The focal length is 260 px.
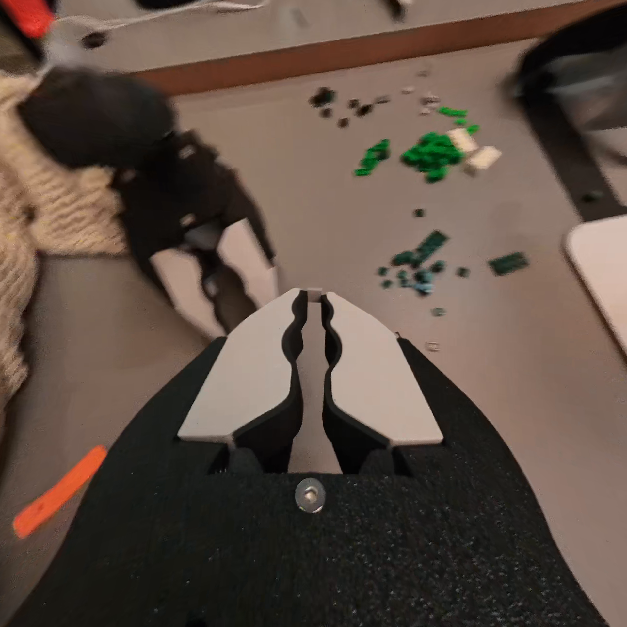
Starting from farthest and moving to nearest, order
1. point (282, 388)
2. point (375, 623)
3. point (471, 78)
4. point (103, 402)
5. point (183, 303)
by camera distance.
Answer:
point (471, 78) → point (103, 402) → point (183, 303) → point (282, 388) → point (375, 623)

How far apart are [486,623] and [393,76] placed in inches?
18.57

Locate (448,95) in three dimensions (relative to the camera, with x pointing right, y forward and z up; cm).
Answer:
(16.8, 32.7, 27.1)

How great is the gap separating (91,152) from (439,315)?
25.6 centimetres

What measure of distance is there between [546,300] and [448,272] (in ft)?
0.295

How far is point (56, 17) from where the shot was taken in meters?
0.361

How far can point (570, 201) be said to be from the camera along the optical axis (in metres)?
0.275

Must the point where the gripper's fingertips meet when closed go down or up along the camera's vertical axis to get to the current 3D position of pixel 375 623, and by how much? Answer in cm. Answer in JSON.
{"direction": "down", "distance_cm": 5.2}

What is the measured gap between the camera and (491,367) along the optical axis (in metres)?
0.228

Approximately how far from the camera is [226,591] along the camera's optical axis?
3.9cm

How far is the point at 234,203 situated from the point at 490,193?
26.9 cm

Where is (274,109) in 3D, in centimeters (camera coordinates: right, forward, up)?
(-5.0, 33.4, 26.0)

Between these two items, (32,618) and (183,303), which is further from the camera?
(183,303)

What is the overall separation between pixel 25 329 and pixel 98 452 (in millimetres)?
149

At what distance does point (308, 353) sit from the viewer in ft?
0.785

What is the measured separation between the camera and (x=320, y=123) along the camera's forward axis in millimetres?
323

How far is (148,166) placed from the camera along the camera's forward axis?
0.557 feet

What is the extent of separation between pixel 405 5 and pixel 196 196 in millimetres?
372

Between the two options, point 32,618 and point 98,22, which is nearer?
point 32,618

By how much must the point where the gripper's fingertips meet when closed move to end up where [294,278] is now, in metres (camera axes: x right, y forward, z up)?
(-0.019, 0.120, 0.026)

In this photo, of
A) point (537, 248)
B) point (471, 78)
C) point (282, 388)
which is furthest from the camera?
point (471, 78)

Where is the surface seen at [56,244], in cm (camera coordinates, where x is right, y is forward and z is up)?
(-26.0, 26.7, 7.0)

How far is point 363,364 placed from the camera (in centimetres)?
8.4

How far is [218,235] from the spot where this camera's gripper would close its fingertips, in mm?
120

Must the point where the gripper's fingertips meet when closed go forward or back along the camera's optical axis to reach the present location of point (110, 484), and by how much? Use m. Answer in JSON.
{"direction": "back", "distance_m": 0.089}

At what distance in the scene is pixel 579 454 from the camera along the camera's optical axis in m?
0.205

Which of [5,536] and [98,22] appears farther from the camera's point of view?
[98,22]
